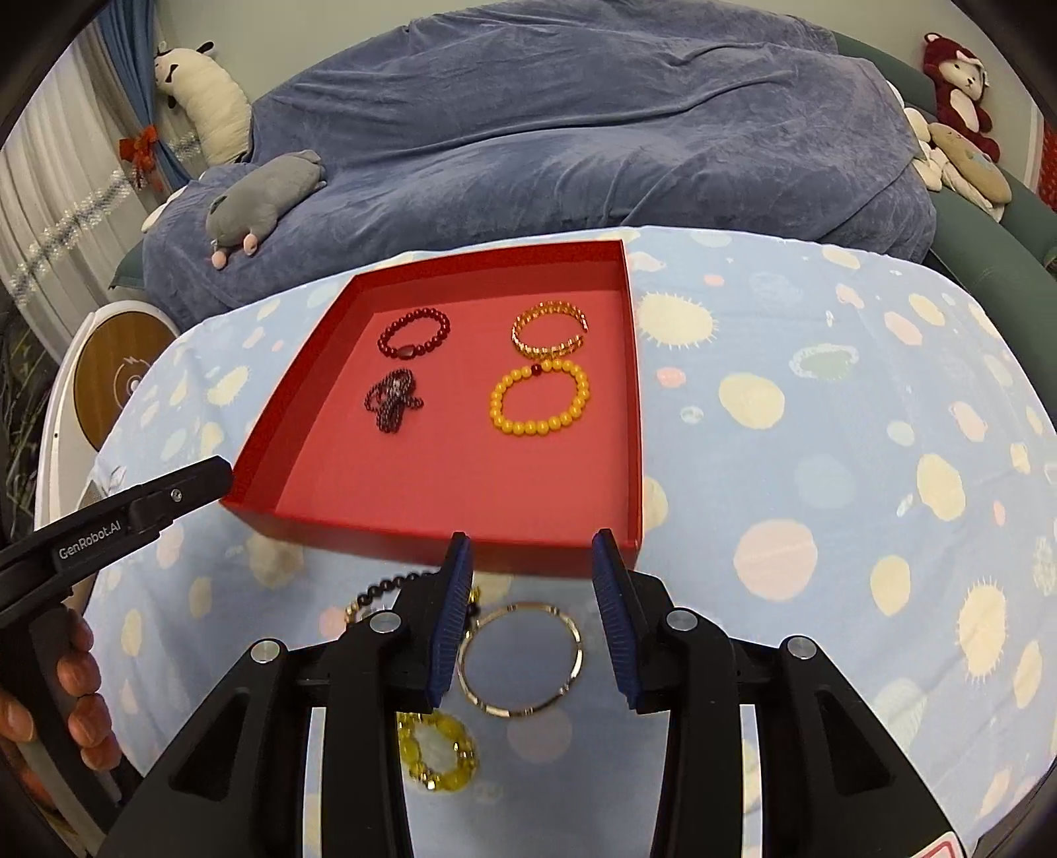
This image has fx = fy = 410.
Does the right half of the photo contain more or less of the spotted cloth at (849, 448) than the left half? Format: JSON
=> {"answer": "more"}
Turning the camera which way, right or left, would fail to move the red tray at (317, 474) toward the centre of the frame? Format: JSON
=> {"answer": "right"}
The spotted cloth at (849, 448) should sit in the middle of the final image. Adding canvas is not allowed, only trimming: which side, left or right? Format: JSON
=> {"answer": "left"}
